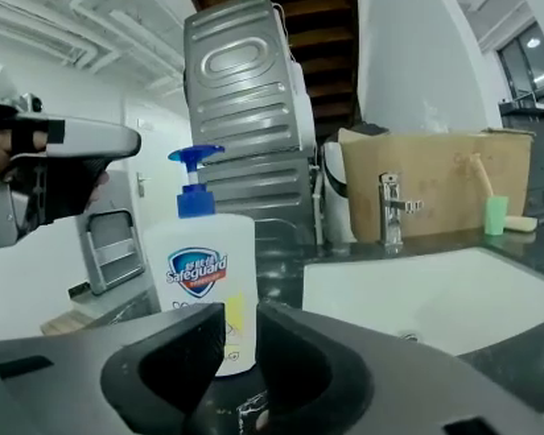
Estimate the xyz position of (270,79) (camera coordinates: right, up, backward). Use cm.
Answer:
(0.7, 56.1, -71.6)

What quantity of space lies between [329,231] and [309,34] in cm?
166.3

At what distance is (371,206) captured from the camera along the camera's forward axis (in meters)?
0.622

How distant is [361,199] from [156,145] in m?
2.672

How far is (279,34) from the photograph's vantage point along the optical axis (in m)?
0.672

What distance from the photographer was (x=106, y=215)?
4.680ft

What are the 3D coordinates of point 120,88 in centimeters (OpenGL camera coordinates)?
(-176.0, 155.3, -169.8)

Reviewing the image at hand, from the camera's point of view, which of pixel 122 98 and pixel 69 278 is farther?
pixel 122 98

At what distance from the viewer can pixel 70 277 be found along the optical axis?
1.147 m

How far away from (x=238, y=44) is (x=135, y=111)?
208.4 centimetres

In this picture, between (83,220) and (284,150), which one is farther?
(83,220)

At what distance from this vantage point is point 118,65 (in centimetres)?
156.2

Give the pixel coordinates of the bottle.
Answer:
(201,272)

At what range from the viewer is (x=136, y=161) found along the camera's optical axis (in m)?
2.020

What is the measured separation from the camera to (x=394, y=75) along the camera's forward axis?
1173 millimetres

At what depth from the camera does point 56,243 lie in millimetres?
1046

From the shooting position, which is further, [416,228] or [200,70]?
[200,70]

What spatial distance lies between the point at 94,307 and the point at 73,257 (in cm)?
50.1
